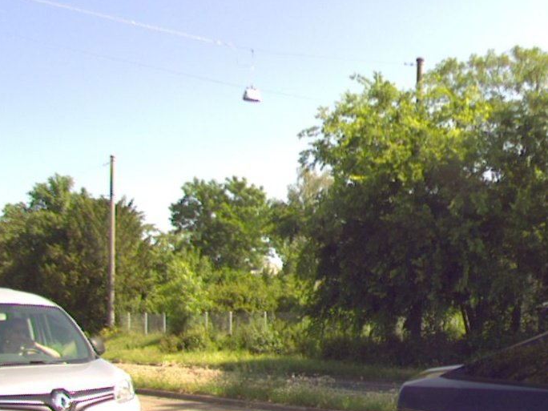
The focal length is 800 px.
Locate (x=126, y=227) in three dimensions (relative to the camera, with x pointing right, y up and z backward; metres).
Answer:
(-9.31, -1.48, -53.47)

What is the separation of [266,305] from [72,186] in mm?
17790

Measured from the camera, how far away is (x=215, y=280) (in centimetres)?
5697

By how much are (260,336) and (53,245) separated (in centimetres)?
2570

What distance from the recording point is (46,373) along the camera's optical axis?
22.4 ft

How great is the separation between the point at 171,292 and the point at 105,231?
11.0 meters

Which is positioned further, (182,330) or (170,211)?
(170,211)

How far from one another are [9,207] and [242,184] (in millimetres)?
17050

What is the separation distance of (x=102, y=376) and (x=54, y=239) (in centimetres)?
4953

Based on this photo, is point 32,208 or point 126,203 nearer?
point 126,203

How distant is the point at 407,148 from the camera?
2208cm

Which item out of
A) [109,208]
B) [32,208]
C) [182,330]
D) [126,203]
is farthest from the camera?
[32,208]

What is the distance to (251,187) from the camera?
65.3 m

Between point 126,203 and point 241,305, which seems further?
point 126,203

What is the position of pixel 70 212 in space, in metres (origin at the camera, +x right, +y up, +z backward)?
(-13.54, -0.64, -57.31)

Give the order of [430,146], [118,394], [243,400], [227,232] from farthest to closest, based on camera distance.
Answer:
[227,232] > [430,146] > [243,400] > [118,394]

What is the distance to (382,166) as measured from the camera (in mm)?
21750

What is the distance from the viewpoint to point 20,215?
62145 mm

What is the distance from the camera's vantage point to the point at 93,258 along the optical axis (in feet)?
168

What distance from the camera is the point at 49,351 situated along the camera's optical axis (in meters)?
8.52

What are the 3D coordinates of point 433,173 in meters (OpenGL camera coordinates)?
(4.68, 0.94, -23.38)

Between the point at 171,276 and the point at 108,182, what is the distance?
33.2ft

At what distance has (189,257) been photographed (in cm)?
5682
